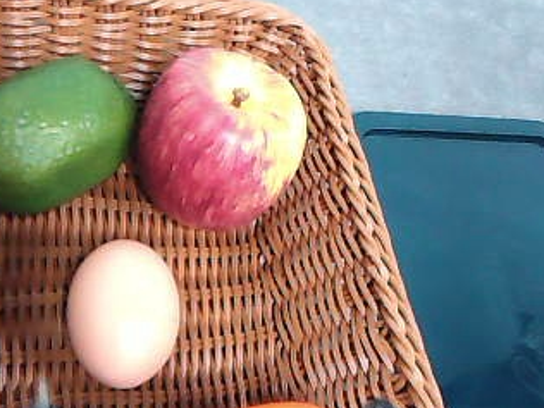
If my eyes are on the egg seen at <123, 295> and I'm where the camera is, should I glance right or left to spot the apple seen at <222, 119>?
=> Right.
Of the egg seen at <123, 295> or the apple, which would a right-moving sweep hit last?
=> The apple.
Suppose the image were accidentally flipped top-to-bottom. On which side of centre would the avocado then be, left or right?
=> Left.
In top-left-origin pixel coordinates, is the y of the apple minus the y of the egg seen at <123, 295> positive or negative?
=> Negative.
